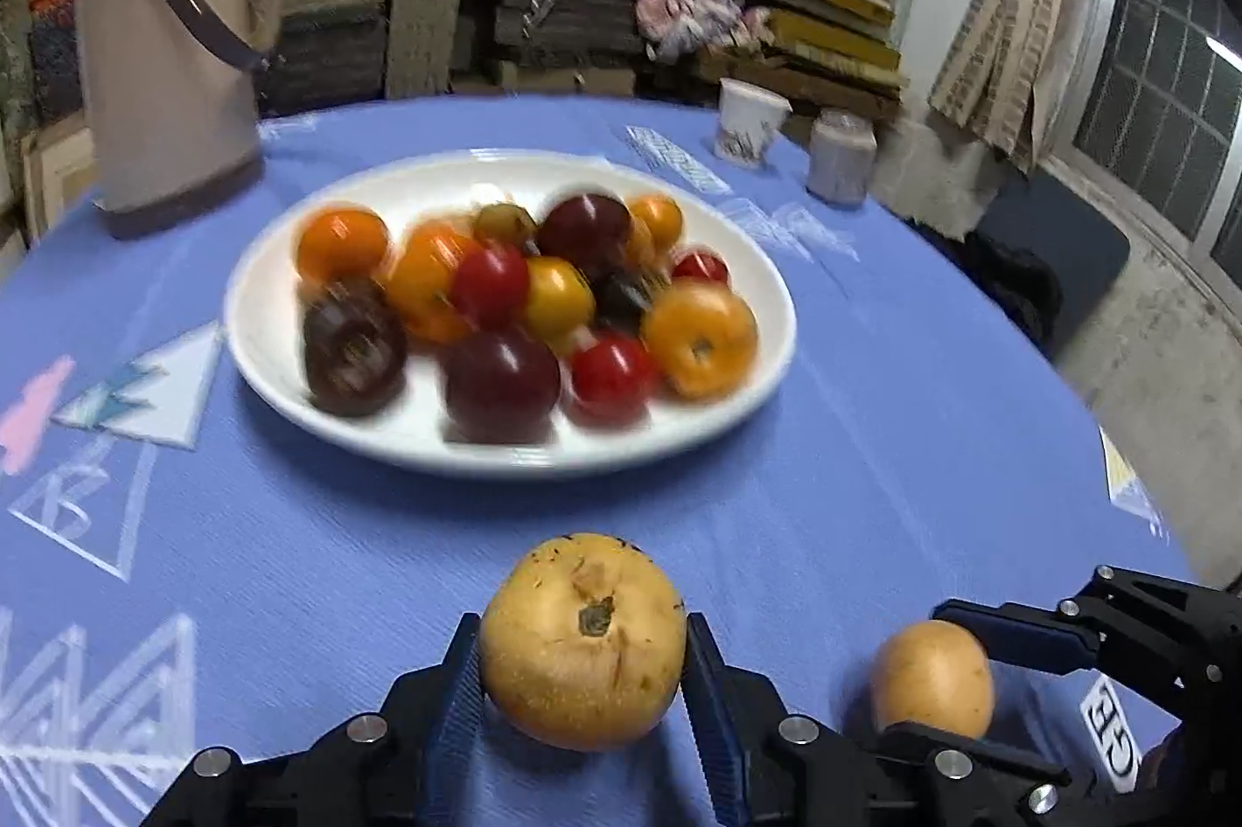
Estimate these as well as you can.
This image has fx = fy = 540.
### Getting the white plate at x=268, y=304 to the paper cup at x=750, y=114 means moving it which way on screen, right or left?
right

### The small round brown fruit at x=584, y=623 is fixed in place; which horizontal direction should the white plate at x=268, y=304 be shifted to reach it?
right

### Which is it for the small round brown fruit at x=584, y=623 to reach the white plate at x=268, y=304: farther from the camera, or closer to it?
farther

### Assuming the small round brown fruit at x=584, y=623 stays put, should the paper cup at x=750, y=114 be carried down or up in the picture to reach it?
down

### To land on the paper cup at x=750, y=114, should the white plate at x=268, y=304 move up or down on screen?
up

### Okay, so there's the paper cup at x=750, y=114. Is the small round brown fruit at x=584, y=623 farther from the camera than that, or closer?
closer

